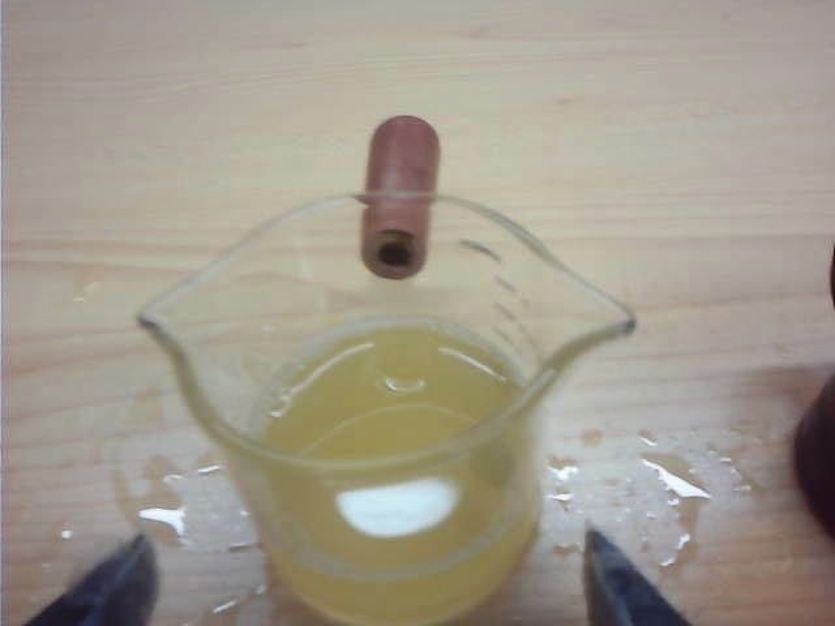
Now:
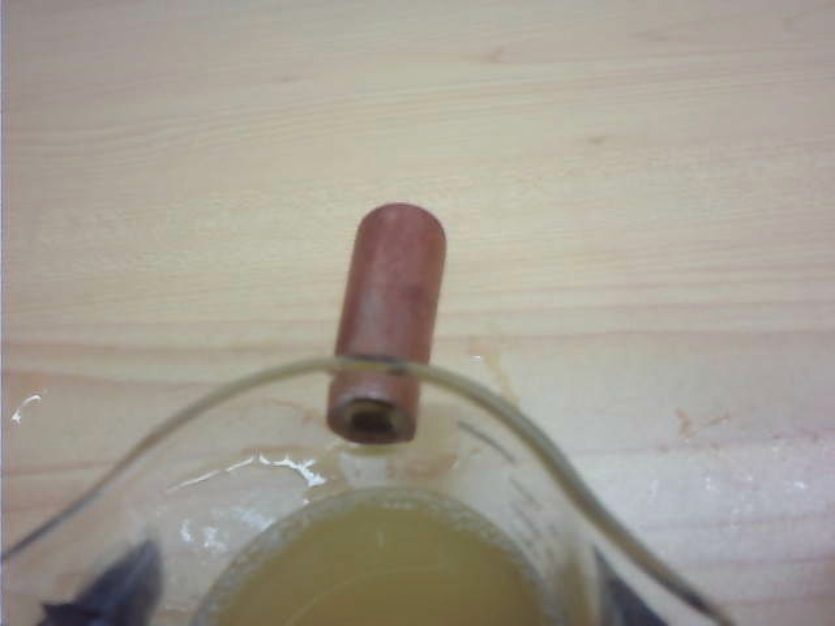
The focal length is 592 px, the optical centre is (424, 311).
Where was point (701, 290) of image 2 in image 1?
[645, 209]
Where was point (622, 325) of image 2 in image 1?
[583, 232]
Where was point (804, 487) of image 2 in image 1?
[714, 334]
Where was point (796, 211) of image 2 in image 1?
[723, 155]
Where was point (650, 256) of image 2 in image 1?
[606, 185]
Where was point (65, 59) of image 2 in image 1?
[82, 23]
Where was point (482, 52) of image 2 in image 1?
[467, 30]
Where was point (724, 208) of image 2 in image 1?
[666, 152]
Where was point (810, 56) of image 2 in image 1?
[745, 42]
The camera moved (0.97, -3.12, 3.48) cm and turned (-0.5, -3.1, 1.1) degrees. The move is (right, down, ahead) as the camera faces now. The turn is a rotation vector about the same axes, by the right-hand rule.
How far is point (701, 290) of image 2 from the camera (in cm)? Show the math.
In image 1: (645, 209)
Lens distortion: small
Corrected for the turn = (645, 209) rotated by (0.5, 3.1, -1.1) degrees = (681, 197)
Parallax in y = 197 − 290 = -93 px
Pixels from centre = 197 − 311 = -114 px
Depth = (focal length × move down − pixels from centre × move ahead) ÷ parallax = (592 × (-3.12) − (-114) × 3.48) ÷ (-93) = (-1847.04 − (-396.72)) ÷ (-93) = -1450.32 ÷ (-93) = 15.6 cm
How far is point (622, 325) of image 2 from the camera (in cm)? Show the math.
In image 1: (583, 232)
Lens distortion: small
Corrected for the turn = (583, 232) rotated by (0.5, 3.1, -1.1) degrees = (616, 222)
Parallax in y = 222 − 325 = -103 px
Pixels from centre = 222 − 311 = -89 px
Depth = (focal length × move down − pixels from centre × move ahead) ÷ parallax = (592 × (-3.12) − (-89) × 3.48) ÷ (-103) = (-1847.04 − (-309.72)) ÷ (-103) = -1537.32 ÷ (-103) = 14.9 cm
